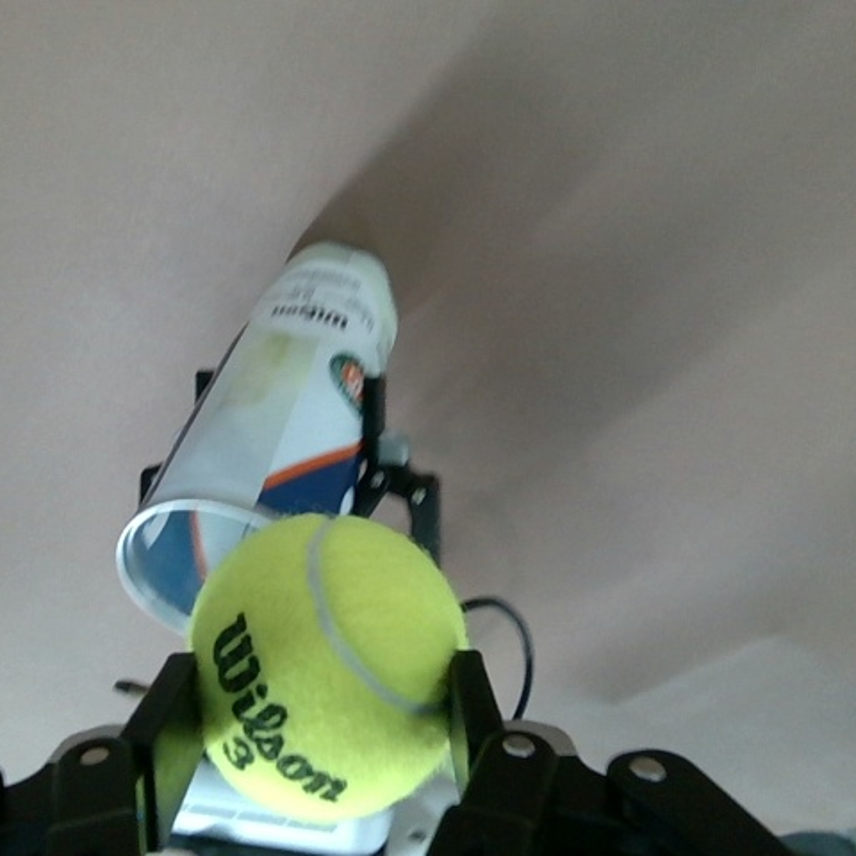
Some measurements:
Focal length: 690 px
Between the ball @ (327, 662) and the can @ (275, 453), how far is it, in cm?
11.4
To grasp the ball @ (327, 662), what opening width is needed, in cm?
5.1
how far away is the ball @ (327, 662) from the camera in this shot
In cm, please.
12.9
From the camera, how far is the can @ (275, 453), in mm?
235
